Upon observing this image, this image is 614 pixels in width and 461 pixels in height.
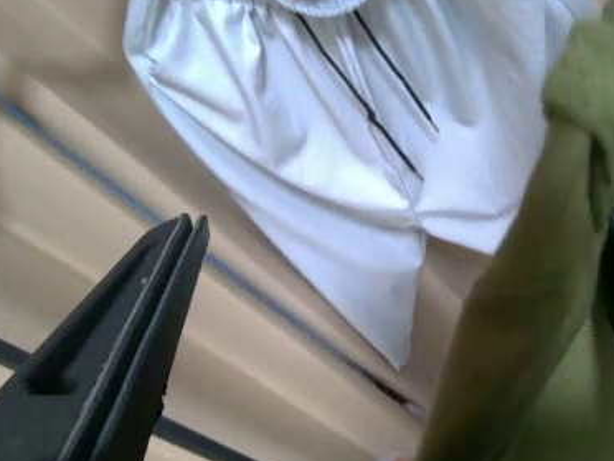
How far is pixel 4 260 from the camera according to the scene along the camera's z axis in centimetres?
66.3

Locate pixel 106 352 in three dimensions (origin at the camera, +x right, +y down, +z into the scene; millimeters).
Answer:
(-40, 24, 110)

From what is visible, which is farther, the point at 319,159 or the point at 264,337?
the point at 264,337

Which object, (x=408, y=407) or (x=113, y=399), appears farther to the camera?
(x=408, y=407)

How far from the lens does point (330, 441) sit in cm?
106.8

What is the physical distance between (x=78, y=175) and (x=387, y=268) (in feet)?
1.517

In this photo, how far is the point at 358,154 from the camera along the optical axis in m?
0.660

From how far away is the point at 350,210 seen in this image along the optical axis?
28.41 inches

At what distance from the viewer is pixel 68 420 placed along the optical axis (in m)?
0.097

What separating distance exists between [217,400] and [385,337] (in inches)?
11.98

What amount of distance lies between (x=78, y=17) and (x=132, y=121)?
123 mm

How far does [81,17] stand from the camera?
636mm

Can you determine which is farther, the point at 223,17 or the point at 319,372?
the point at 319,372

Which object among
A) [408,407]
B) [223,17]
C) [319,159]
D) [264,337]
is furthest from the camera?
[408,407]

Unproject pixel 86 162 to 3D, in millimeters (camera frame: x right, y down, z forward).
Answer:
(-242, -74, 625)

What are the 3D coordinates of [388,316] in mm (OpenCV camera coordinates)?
(142, 149, 929)

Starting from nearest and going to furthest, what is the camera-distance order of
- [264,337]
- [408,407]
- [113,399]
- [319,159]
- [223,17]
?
[113,399], [223,17], [319,159], [264,337], [408,407]

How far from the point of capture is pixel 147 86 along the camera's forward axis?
25.18 inches

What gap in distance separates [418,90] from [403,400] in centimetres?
69.7

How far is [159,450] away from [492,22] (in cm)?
77.9

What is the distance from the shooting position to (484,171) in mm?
654

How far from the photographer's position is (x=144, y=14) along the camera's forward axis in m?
0.578

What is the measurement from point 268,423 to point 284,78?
60.8 centimetres
